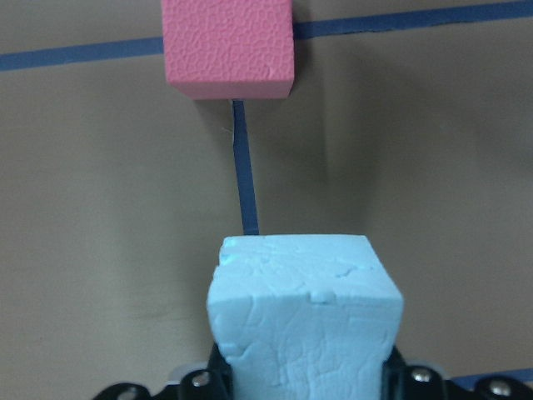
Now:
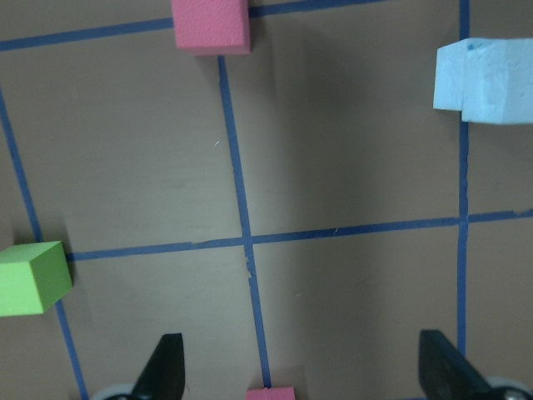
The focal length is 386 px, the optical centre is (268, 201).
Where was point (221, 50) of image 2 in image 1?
[247, 89]
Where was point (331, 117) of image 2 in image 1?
[418, 202]
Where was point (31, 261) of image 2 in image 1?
out of view
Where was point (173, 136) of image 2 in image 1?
[153, 232]
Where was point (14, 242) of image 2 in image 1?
out of view
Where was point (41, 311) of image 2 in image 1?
out of view
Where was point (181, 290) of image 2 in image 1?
out of view
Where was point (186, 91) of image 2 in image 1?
[178, 158]
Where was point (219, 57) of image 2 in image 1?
[235, 102]
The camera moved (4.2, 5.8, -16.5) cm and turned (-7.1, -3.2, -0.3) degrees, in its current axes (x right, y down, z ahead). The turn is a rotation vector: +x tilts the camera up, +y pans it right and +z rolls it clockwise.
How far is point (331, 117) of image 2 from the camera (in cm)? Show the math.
Same point in image 1: (418, 202)
Lens distortion: small
Without the rotation = (418, 202) rotated by (7.1, 3.2, 0.3) degrees = (445, 154)
Parallax in x = 445 - 331 = 114 px
Pixels from centre = 445 - 268 = 177 px
Depth = (focal length * move right - pixels from centre * move ahead) / parallax = (386 * 4.2 - 177 * (-16.5)) / 114 = (1621.2 - (-2920.5)) / 114 = 4541.7 / 114 = 39.8 cm
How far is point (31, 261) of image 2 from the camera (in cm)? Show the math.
Same point in image 1: out of view, so can't triangulate
Depth by eye ~ 39.0 cm
